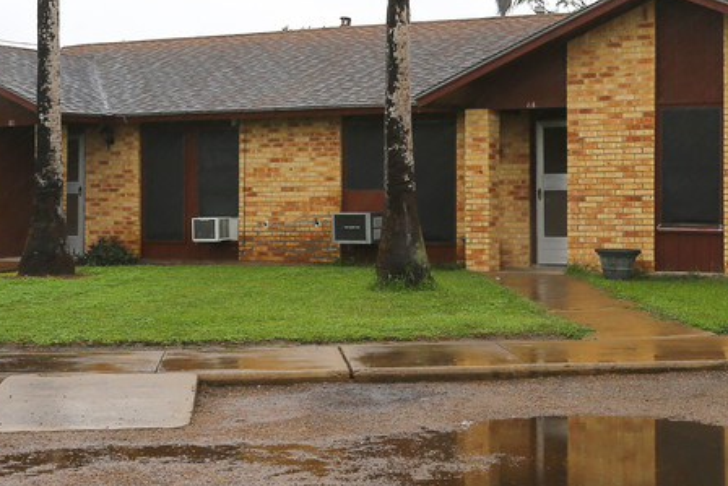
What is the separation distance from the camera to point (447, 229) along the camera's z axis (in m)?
20.9

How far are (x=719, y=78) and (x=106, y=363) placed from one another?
10.2m

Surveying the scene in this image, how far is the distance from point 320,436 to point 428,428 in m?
0.73

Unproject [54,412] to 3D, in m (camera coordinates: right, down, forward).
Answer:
(-2.13, 1.15, 8.93)

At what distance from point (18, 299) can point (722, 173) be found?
9.60 m

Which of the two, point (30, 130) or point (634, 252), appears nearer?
point (634, 252)

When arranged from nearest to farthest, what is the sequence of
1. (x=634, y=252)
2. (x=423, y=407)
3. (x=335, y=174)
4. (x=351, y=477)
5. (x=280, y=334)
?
(x=351, y=477) → (x=423, y=407) → (x=280, y=334) → (x=634, y=252) → (x=335, y=174)

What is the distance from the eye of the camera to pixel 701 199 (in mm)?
17503

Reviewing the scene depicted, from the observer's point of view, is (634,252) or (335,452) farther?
(634,252)

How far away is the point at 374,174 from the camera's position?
70.0 ft

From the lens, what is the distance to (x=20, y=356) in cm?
1137

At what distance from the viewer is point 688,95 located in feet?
57.2

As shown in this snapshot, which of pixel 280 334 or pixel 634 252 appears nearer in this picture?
pixel 280 334

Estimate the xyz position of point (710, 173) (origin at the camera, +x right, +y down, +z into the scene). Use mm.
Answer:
(4988, -994, 17393)

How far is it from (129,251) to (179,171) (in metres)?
1.74

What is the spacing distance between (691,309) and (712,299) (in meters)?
1.02

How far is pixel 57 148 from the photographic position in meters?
18.3

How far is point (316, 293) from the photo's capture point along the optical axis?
15857 millimetres

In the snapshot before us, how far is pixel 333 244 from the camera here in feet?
71.2

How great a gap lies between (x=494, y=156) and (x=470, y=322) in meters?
6.98

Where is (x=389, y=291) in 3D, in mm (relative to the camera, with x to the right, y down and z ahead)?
(331, 604, 15764)

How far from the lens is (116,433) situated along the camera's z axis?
27.5 feet

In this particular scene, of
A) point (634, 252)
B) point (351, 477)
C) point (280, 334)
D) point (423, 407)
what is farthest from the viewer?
point (634, 252)
